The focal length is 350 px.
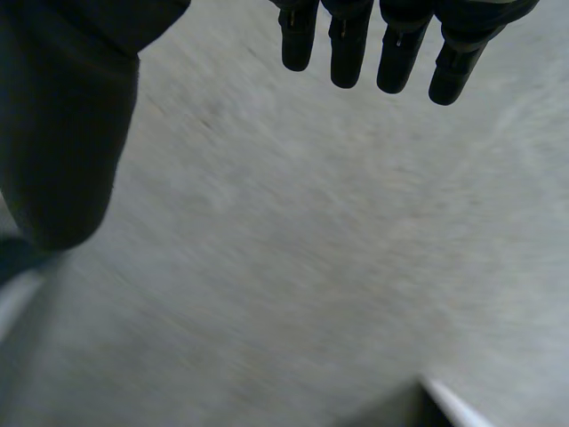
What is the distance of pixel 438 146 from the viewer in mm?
741

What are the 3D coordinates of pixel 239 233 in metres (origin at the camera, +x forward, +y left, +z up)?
(0.703, 0.084, -0.046)

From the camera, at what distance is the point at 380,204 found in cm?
75.8

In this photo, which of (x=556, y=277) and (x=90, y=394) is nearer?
(x=90, y=394)

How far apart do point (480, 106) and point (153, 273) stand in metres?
0.755

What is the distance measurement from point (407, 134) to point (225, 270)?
0.467 metres

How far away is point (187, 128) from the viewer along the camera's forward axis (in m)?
0.605

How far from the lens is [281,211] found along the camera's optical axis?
2.318ft

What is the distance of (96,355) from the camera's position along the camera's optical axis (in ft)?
2.381

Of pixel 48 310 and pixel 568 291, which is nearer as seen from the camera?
pixel 48 310

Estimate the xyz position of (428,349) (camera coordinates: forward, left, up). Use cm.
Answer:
(97.4, -41.3, -38.8)

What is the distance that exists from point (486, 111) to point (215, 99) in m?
0.567

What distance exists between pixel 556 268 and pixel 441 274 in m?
0.390

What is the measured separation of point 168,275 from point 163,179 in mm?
199

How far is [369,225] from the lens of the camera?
0.772 m

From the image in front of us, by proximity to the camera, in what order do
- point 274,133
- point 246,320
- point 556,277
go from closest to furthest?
point 274,133
point 246,320
point 556,277

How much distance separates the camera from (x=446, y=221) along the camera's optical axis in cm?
82.2

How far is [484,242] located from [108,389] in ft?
3.125

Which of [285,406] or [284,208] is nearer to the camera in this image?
[284,208]

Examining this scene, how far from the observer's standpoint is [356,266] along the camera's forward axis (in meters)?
0.804

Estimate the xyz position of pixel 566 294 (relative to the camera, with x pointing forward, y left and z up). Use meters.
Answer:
(1.038, -0.854, -0.253)

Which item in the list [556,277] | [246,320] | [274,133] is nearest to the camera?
[274,133]

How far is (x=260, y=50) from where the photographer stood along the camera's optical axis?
0.588 metres
